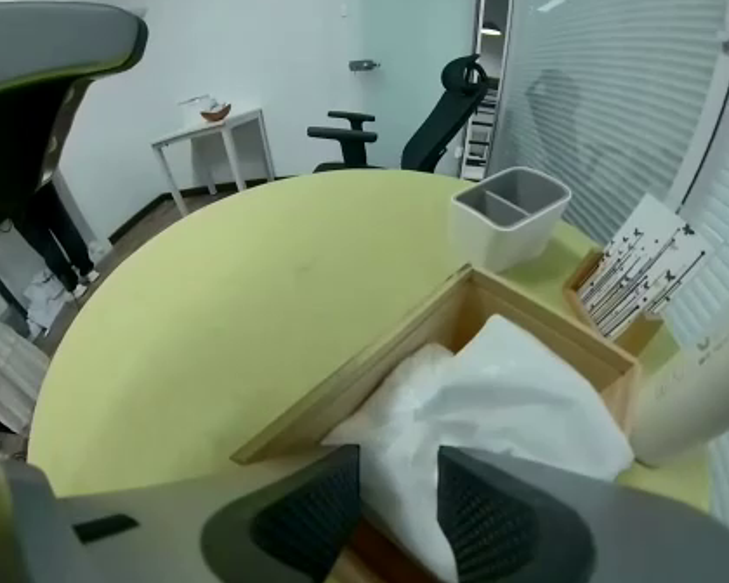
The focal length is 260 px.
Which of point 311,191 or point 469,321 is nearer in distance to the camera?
point 469,321

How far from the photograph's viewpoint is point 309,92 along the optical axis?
72.70 inches

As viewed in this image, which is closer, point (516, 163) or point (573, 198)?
point (573, 198)

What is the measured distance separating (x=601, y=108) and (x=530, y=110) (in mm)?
412

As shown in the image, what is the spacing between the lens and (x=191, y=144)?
2266 mm

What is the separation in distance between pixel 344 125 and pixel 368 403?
2345 millimetres

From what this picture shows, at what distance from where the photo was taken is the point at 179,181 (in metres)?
2.572

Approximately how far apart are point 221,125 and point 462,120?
1.669m

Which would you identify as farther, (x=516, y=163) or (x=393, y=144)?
(x=393, y=144)

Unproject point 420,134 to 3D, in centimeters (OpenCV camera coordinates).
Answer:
(25.1, -75.7, 115.0)

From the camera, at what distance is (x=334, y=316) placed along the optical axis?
0.252 m

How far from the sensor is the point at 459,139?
2.025 m

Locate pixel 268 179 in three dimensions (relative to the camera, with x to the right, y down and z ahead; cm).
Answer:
(-94.2, -108.8, 244.2)

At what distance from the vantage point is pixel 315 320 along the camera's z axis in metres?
0.250

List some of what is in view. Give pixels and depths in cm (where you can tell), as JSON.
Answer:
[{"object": "tissue", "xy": [509, 391]}, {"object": "box", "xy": [360, 372], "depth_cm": 12.0}]

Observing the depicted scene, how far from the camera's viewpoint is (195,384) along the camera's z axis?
0.672ft

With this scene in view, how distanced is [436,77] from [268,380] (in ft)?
7.269

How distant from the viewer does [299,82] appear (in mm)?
1797
